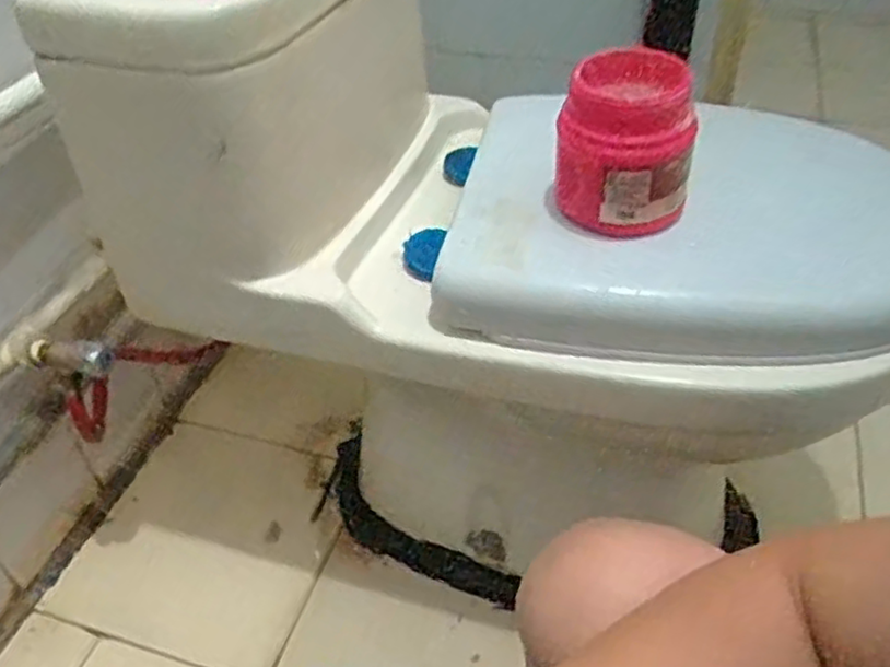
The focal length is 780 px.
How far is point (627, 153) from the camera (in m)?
0.535
